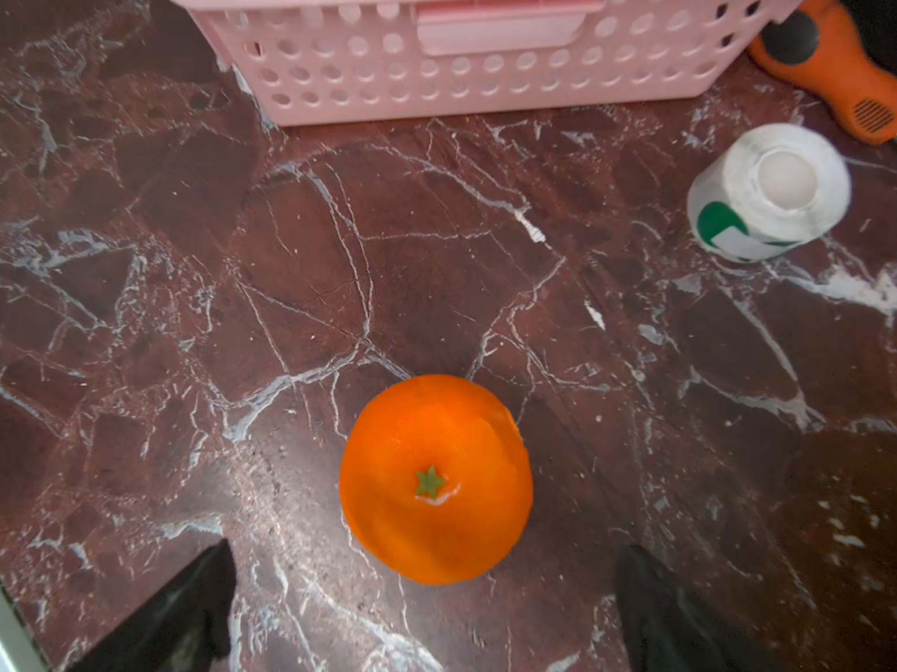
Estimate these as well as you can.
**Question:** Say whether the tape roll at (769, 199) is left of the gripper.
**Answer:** no

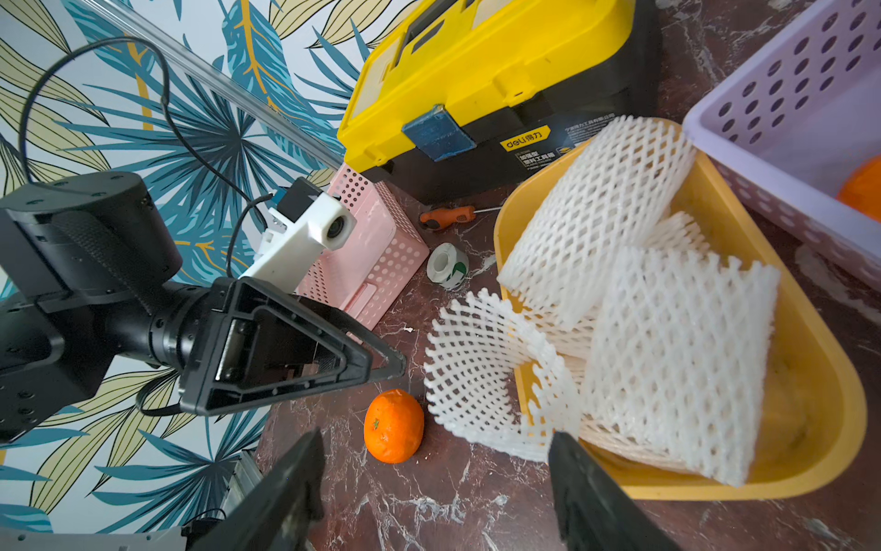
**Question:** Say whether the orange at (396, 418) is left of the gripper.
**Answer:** yes

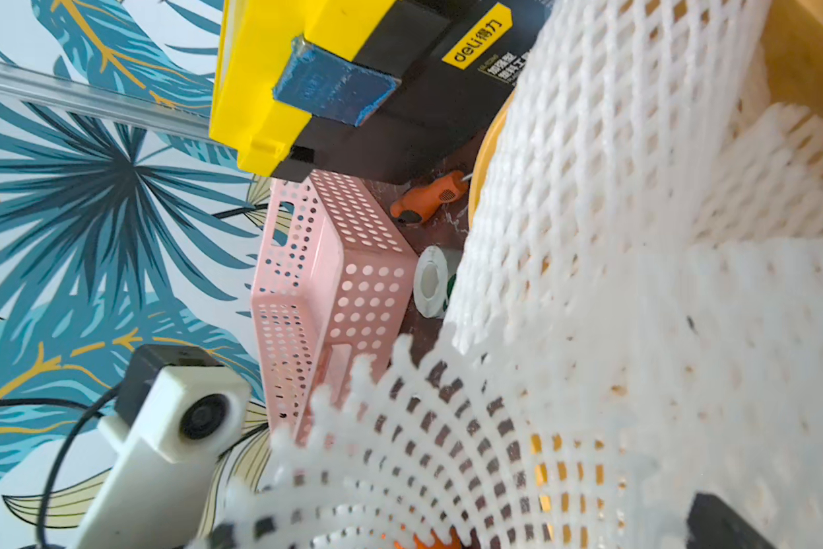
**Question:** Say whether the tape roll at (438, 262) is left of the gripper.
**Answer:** yes

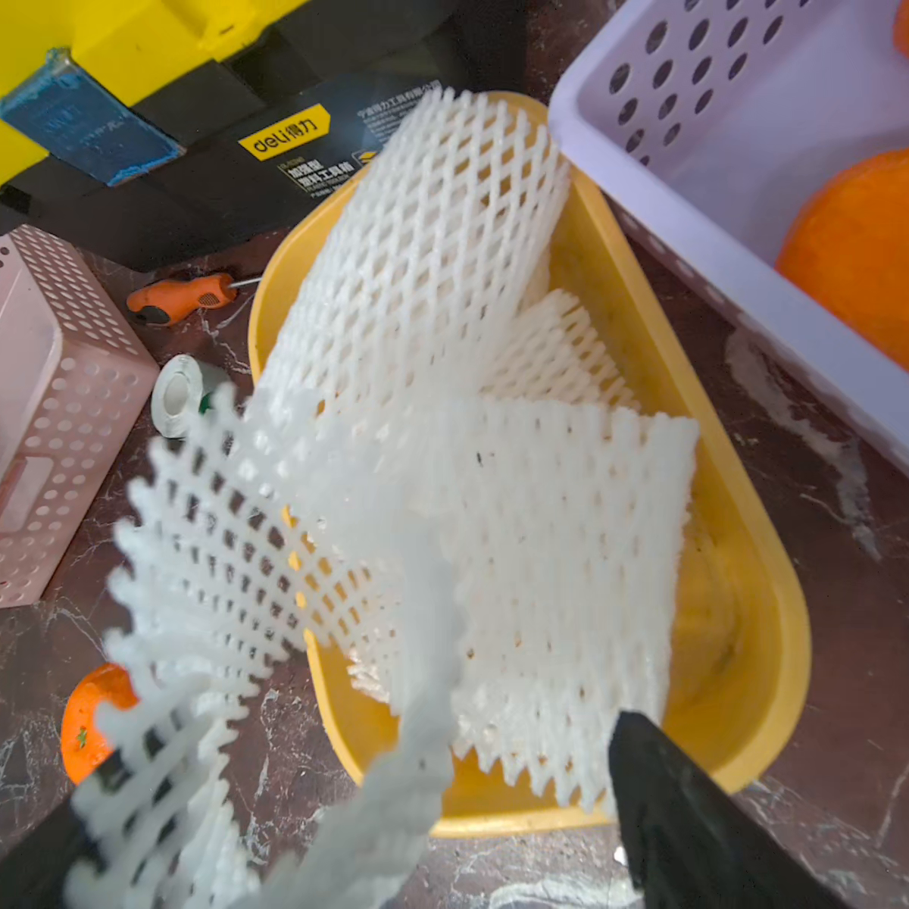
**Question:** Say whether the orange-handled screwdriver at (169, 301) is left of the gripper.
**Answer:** yes

